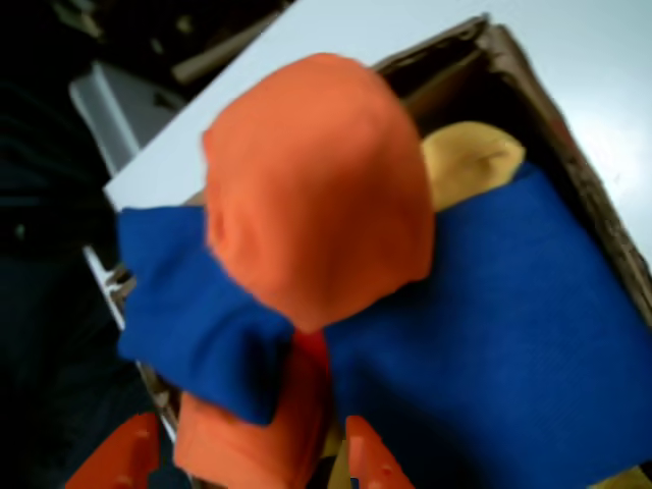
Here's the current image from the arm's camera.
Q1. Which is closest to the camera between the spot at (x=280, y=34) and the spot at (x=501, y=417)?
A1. the spot at (x=501, y=417)

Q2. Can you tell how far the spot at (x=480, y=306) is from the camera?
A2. 110 mm

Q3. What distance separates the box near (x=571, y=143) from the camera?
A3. 108 mm

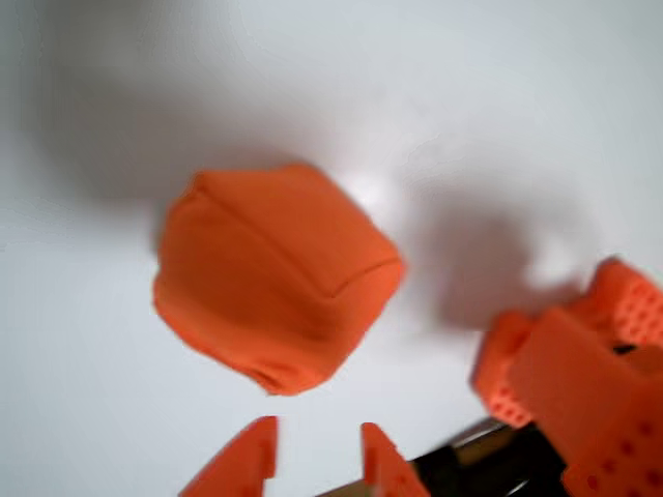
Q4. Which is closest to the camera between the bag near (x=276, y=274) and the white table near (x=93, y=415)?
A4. the bag

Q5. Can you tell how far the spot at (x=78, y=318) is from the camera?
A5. 162 mm

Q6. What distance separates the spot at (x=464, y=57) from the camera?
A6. 128 mm

